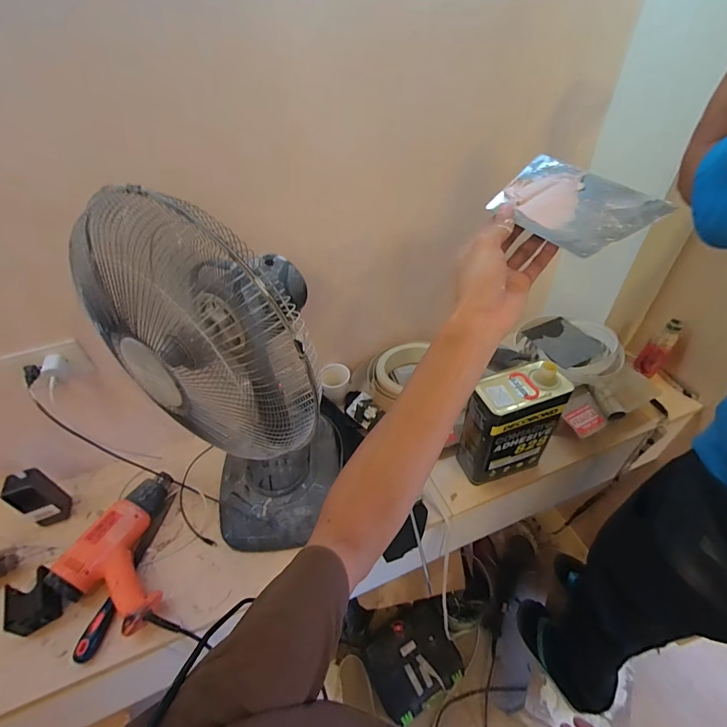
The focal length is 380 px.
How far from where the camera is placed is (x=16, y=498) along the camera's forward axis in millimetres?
729

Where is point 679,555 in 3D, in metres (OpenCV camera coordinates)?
(0.453, 0.276, 0.547)

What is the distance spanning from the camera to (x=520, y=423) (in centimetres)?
68.5

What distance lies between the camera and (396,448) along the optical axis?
35.1cm

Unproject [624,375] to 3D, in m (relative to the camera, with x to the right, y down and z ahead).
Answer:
(0.616, 0.027, 0.901)

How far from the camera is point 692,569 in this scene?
20.94 inches

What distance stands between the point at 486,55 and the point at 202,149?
1.762 feet

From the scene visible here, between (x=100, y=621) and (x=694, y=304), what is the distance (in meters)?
1.38

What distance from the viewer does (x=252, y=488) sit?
2.557 feet

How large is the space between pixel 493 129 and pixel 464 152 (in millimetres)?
67

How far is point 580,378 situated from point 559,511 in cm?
84.9

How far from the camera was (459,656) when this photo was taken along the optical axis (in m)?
1.21

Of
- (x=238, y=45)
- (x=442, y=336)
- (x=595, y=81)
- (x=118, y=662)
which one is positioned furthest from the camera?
(x=595, y=81)

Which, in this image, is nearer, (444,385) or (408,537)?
(444,385)

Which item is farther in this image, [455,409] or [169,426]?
[169,426]

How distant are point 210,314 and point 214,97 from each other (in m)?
0.31

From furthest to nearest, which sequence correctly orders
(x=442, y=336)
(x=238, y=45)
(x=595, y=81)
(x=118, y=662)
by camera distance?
(x=595, y=81) → (x=118, y=662) → (x=238, y=45) → (x=442, y=336)

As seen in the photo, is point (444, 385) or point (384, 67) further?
point (384, 67)

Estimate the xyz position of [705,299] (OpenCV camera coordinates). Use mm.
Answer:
(787, -147, 878)

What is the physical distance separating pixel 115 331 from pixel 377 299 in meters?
0.57

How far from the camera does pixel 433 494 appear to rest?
0.78 m

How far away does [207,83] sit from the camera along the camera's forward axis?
534 mm

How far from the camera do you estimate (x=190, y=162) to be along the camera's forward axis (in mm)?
558
